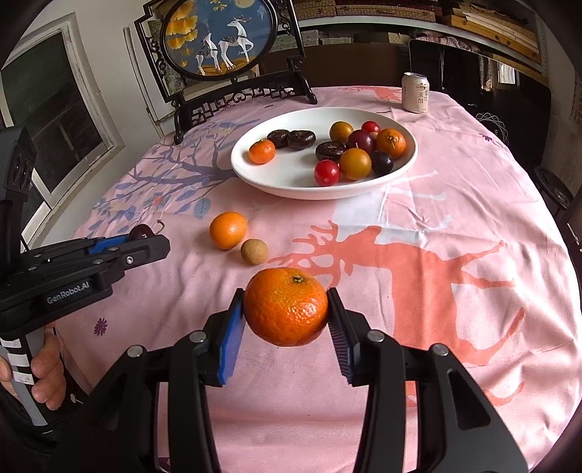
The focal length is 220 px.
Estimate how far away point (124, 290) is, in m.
0.213
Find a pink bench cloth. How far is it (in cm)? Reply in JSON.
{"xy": [455, 255], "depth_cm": 16.3}
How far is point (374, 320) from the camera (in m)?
0.149
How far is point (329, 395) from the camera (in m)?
0.120
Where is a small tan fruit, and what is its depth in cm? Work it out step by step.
Location: (253, 250)
Edges: (240, 251), (268, 251)
Size in the image = 268 - 240 = 28 px
Physical size ≈ 2.4 cm
Depth = focal length · physical size / size in the image = 220 · 2.4 / 28 = 18.9 cm
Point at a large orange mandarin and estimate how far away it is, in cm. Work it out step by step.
Location: (286, 301)
Edges: (243, 307), (327, 307)
Size in the image = 327 - 243 = 84 px
Physical size ≈ 4.0 cm
Depth = focal length · physical size / size in the image = 220 · 4.0 / 84 = 10.5 cm
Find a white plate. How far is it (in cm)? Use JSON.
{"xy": [287, 176], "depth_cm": 27.7}
